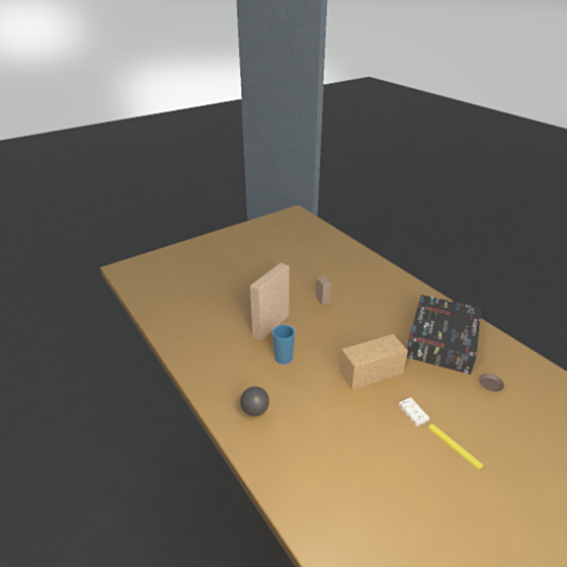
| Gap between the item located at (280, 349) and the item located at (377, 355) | 4 inches |
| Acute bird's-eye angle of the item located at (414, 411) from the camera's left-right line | 64° |
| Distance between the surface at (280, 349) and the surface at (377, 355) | 8 inches |
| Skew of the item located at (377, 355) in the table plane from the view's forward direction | 68° |
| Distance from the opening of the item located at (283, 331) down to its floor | 3 inches |
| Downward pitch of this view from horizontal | 36° |
